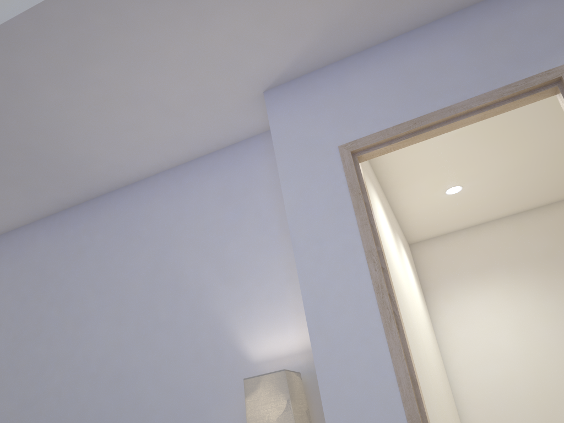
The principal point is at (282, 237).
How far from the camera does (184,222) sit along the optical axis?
107 inches

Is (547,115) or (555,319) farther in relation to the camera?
(555,319)

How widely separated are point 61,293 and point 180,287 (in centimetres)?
83

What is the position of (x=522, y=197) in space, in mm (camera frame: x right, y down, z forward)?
(2039, -341, 4137)

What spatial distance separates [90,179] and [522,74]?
2.28 meters

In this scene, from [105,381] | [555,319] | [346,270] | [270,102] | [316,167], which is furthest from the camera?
[555,319]

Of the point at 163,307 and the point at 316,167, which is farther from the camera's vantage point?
the point at 163,307

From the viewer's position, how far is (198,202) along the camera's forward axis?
2.72 m

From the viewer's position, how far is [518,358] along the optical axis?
4086 mm

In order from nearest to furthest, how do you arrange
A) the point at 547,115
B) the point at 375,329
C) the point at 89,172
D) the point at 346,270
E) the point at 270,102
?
the point at 375,329 → the point at 346,270 → the point at 270,102 → the point at 89,172 → the point at 547,115

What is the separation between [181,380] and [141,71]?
4.80 feet

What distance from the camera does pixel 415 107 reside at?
2.06 metres

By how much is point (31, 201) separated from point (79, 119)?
2.83 ft

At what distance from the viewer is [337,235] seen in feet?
6.59

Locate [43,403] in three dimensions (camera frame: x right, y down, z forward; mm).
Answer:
(-1311, 910, 2678)

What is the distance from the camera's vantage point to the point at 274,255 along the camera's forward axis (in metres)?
2.43

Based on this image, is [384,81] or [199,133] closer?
[384,81]

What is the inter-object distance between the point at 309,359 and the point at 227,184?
106 centimetres

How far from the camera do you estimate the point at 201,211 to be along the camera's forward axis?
8.82 feet

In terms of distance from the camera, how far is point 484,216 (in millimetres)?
4384

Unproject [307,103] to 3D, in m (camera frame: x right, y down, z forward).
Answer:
(0.12, -0.63, 2.28)

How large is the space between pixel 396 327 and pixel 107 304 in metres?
1.68

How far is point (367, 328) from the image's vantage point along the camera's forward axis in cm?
184
